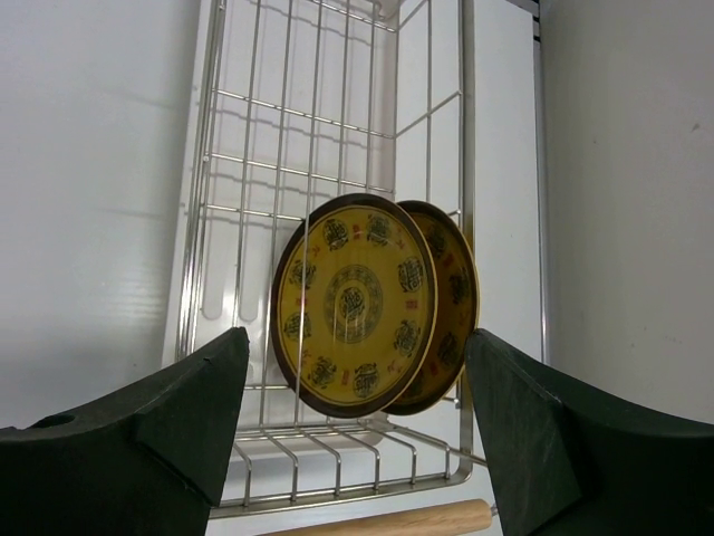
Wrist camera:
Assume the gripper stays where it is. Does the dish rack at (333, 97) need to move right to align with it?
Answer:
yes
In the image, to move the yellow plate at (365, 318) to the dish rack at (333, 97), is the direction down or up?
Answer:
up
